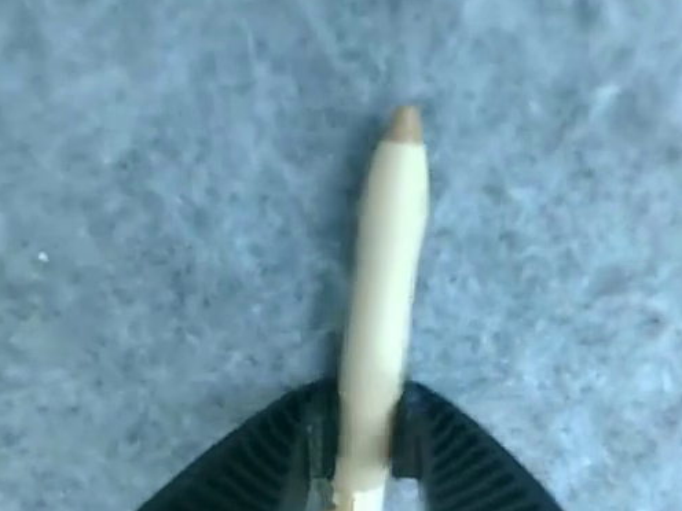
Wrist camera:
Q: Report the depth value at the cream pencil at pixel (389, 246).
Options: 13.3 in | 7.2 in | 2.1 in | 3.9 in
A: 3.9 in
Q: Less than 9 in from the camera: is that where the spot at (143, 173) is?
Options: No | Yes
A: Yes
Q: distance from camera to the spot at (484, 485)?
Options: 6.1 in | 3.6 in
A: 3.6 in
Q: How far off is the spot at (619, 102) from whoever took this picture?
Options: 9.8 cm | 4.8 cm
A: 9.8 cm
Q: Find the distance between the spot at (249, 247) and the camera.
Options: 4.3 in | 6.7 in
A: 4.3 in
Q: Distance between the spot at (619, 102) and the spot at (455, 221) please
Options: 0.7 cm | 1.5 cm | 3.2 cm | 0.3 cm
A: 3.2 cm
